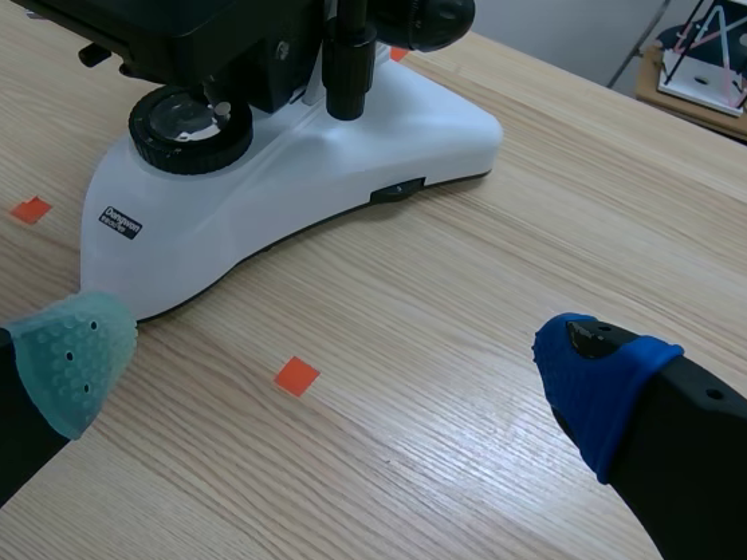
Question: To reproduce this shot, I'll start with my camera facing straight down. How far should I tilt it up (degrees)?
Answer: approx. 36°

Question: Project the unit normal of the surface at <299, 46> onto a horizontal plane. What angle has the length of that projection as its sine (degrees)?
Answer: approx. 80°

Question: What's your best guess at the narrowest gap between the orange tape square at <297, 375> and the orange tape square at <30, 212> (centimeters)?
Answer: approx. 19.4 cm

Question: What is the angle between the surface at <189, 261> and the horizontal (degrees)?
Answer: approx. 78°

